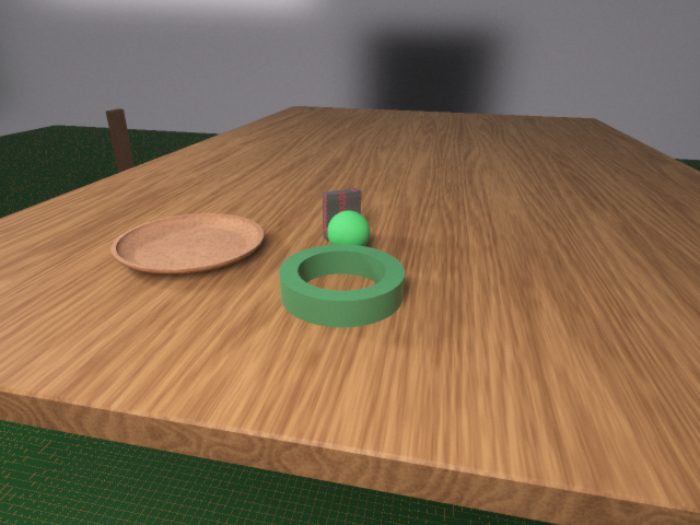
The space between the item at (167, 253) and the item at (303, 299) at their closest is 5.3 centimetres.
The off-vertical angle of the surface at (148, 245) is 89°.
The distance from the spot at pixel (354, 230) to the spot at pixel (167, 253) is 19.2 centimetres.
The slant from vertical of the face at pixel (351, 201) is 0°.
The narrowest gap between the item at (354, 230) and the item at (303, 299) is 1.4 centimetres.
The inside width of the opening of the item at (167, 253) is 14.1 centimetres.
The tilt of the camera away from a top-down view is 64°.
